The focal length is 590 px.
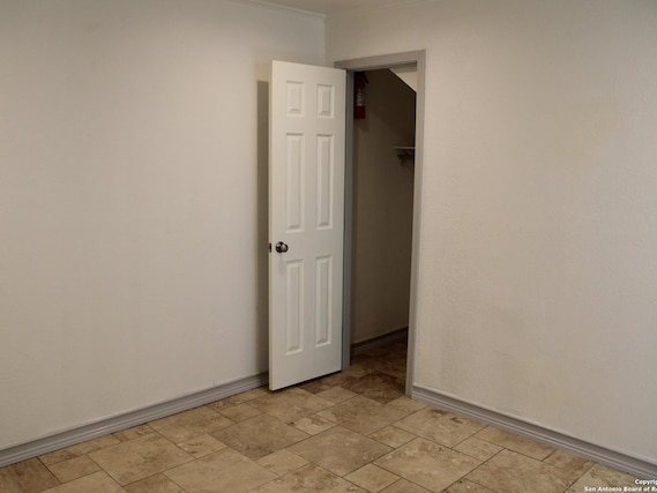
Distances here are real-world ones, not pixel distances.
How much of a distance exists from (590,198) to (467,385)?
1299 mm

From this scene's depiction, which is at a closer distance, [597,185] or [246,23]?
[597,185]

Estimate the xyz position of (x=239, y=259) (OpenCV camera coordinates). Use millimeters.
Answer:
(-566, 81, 3729)

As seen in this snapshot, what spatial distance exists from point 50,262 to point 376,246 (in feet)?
8.34

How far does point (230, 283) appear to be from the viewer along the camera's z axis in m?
3.69

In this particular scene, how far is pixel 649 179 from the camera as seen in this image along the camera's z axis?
9.00 ft

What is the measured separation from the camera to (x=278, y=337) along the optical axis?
3778mm

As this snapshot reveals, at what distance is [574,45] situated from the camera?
9.54ft

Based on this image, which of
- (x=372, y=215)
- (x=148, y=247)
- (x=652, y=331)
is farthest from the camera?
(x=372, y=215)

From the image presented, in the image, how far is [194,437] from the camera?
3209 millimetres

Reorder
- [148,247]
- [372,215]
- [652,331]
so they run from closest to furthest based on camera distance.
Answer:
[652,331] < [148,247] < [372,215]

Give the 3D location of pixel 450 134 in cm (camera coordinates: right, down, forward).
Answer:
(71, -65, 344)

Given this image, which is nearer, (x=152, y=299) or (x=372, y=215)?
(x=152, y=299)

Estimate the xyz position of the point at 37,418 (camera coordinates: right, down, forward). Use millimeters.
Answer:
(-1468, 868, 2935)

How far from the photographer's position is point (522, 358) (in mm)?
3242

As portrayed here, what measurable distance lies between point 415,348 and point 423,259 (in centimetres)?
57

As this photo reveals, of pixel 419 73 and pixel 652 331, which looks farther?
pixel 419 73

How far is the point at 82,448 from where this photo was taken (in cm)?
305

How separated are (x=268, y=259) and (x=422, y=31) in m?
1.69

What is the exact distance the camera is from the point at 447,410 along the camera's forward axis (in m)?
3.60

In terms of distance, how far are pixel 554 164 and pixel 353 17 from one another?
1.68 m

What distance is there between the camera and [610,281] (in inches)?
114

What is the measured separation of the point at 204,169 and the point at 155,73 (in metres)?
0.60
